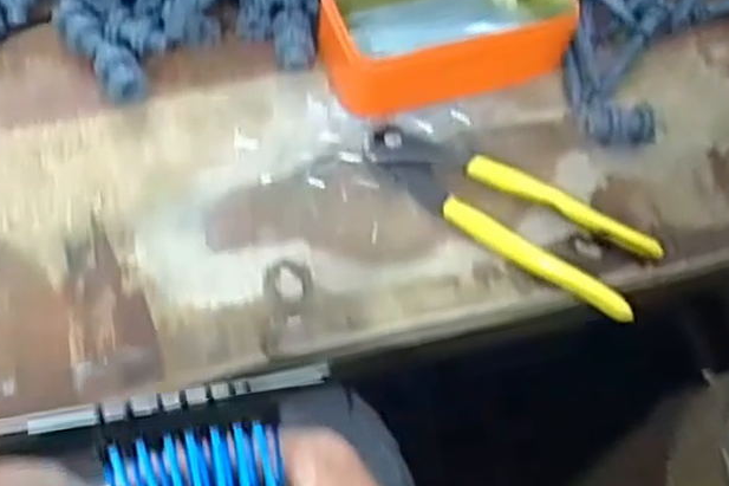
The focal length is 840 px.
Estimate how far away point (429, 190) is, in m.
0.448
